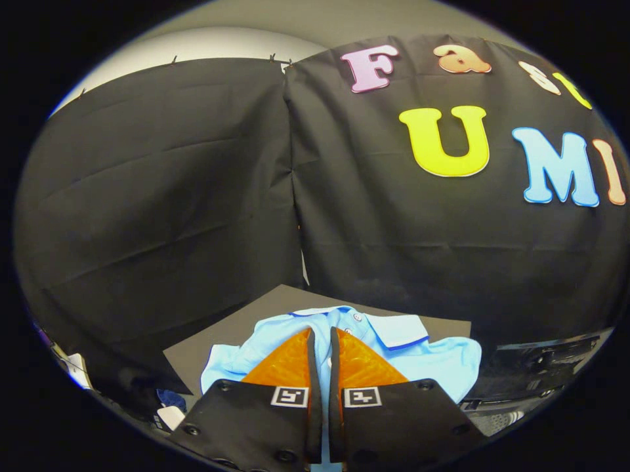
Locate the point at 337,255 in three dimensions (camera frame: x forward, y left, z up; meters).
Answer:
(0.879, -0.093, -0.094)

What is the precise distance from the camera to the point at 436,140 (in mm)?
584

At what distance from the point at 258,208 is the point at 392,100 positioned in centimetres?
71.5

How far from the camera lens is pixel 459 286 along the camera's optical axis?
0.634 m

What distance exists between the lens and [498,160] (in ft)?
1.493

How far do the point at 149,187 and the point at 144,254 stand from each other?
245 mm

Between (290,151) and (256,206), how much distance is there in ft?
1.051

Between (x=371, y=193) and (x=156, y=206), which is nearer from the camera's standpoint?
(x=156, y=206)

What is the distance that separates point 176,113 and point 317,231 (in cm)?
81.2

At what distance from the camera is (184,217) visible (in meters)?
0.622

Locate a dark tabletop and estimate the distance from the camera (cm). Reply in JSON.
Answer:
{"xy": [209, 339], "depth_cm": 26.1}

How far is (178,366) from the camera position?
20.7 cm

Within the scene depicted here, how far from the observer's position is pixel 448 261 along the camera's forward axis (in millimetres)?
652

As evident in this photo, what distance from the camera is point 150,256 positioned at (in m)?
0.548

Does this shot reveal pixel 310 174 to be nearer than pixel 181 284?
No

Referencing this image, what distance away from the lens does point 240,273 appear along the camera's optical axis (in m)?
0.751

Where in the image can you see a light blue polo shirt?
[428,361]

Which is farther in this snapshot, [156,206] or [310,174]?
[310,174]

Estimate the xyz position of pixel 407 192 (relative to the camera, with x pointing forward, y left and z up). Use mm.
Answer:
(698, -323, 181)
